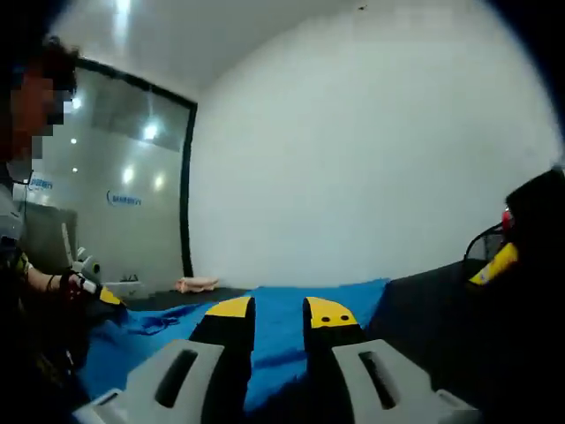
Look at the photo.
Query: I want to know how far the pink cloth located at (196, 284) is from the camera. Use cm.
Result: 73.4 centimeters
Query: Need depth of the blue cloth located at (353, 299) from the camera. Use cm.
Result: 36.9 centimeters
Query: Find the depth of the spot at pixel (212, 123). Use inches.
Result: 45.3 inches
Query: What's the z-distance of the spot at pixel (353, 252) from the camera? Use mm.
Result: 552 millimeters
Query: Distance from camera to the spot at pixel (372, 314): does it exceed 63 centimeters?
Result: no
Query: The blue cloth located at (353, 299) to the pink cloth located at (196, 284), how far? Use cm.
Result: 67.0 centimeters
